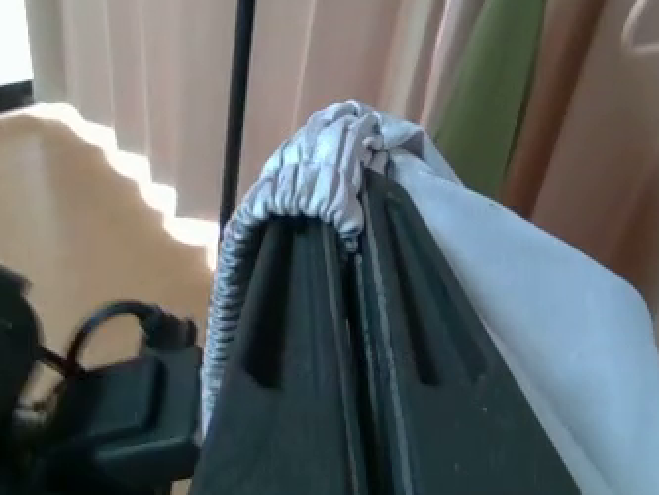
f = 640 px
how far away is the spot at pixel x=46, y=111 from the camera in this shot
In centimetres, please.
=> 171.1 cm
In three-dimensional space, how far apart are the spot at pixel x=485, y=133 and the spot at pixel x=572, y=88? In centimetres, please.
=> 16.9 cm
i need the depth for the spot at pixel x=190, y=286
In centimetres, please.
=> 133.5 cm
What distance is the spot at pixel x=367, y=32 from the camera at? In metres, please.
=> 0.830 m
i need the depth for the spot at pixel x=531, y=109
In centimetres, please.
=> 76.0 cm
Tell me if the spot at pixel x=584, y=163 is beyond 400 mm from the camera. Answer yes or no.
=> Yes
